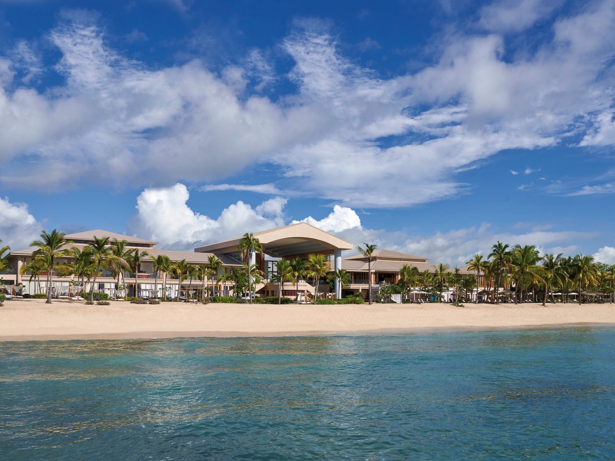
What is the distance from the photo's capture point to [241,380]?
2346 cm

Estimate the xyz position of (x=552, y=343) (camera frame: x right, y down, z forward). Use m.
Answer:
(18.37, 8.46, 40.15)

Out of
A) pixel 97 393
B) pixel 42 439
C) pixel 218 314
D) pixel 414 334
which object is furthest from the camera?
pixel 218 314

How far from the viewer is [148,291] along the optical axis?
250 ft

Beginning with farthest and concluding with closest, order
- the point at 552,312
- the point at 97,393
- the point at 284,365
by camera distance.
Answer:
the point at 552,312, the point at 284,365, the point at 97,393

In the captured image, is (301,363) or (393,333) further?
(393,333)

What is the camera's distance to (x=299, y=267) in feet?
237

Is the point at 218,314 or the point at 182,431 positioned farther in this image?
the point at 218,314

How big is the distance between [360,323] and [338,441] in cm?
4180

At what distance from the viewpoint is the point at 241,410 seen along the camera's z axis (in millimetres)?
18072

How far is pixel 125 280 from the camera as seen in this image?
75.0 m

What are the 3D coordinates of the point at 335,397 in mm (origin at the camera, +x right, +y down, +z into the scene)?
(1040, 6277, 20109)

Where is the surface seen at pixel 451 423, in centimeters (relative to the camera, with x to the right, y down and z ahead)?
(445, 597, 1652)

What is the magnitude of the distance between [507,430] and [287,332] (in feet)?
102

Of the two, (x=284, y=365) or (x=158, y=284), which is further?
(x=158, y=284)

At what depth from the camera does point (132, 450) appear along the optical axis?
13.5m

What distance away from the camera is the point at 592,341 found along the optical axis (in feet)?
137

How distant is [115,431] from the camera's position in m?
15.1

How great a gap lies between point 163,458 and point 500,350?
27.7 m

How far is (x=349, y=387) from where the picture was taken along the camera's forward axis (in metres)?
22.0

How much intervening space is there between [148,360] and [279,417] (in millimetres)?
13716

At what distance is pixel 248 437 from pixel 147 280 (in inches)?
2577

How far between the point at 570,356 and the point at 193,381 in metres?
22.7
